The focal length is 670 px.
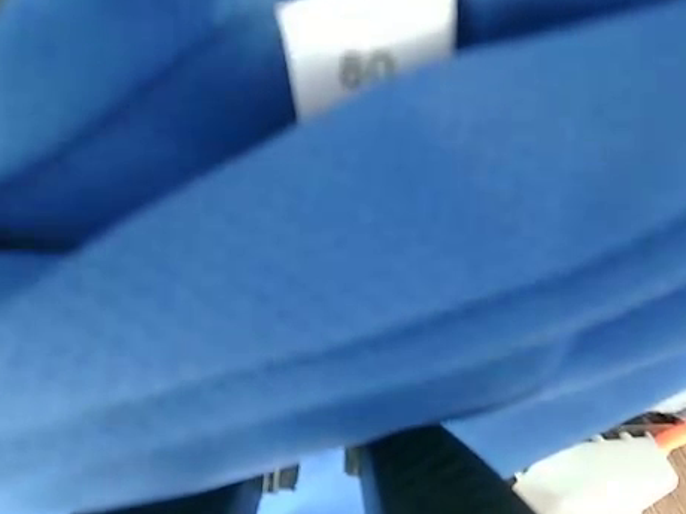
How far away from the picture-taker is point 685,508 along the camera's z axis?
14.54 inches

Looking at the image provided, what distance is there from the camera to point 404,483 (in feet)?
0.322

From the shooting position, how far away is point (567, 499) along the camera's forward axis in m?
0.191

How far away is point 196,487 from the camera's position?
10.0cm

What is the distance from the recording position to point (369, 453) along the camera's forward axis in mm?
108

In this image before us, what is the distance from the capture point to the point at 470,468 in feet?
0.333

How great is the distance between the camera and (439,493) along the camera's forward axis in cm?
9.5
